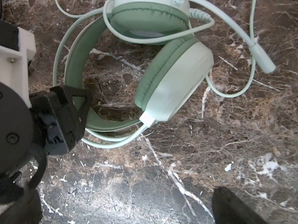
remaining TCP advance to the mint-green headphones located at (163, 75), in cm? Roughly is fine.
11
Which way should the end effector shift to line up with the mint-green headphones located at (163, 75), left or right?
right
